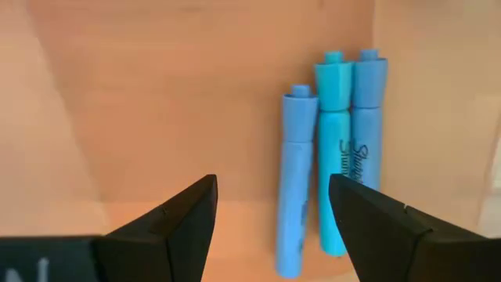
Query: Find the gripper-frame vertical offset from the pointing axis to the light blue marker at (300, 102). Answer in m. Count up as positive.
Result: 0.031
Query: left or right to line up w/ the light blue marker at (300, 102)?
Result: right
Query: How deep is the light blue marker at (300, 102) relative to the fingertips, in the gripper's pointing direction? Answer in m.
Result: 0.029
